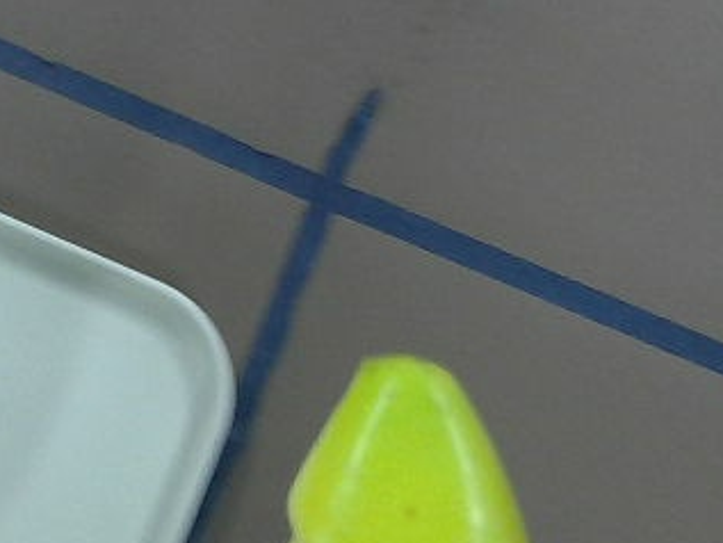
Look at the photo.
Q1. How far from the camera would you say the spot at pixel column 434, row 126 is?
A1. about 35.2 centimetres

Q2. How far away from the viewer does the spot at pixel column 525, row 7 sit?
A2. about 35.9 centimetres

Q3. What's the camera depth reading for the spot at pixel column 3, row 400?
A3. about 32.5 centimetres

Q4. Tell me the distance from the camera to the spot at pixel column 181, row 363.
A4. about 33.2 centimetres

